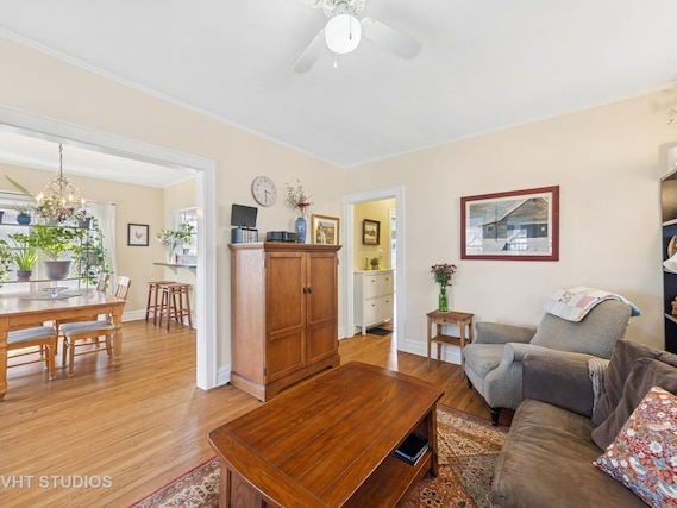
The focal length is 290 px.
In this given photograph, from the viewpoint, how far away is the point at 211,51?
185 cm

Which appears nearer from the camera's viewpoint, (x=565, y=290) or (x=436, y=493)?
(x=436, y=493)

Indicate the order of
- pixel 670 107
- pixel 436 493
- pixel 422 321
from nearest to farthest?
pixel 436 493 < pixel 670 107 < pixel 422 321

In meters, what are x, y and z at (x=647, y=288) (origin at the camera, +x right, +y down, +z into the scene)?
(2.47, 0.28, 2.46)

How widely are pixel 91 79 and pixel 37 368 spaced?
3.09 meters

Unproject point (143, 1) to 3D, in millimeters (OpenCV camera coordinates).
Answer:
(-1024, -1318, 1461)

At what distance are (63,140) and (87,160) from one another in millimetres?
2671

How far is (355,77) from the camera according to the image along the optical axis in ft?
7.13

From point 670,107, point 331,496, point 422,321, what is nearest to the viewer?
point 331,496

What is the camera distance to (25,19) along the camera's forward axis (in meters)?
1.55

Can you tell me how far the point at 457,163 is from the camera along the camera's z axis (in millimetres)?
3362

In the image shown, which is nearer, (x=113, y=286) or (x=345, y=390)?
(x=345, y=390)

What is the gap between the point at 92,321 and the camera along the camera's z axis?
3303 millimetres

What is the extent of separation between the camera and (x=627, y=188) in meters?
2.53

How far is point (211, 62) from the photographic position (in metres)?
1.97

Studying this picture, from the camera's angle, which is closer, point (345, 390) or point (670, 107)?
point (345, 390)

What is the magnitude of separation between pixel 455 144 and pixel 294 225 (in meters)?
2.08

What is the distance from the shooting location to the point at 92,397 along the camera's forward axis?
7.98 feet

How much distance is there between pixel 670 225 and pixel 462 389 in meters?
2.05

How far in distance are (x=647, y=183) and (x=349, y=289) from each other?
318 cm

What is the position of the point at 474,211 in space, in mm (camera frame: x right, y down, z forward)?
(1463, -467, 3248)

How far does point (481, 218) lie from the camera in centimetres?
320

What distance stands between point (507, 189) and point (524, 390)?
2046 mm
